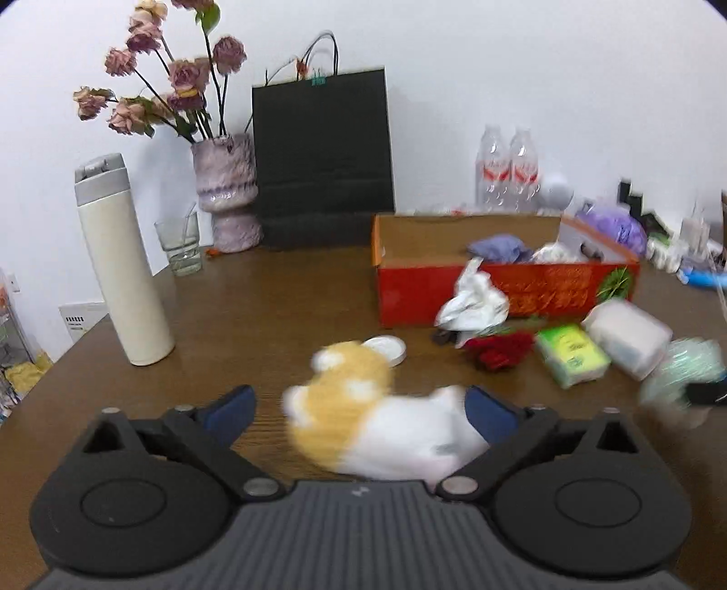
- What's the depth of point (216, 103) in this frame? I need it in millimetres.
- 602 mm.
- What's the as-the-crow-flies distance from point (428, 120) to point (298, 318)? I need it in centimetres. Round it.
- 49 cm.
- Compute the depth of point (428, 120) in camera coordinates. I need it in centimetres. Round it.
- 61 cm.
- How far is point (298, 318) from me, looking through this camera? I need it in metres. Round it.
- 0.40 m.
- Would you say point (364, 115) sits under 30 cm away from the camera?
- No.
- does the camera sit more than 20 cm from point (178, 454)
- No.
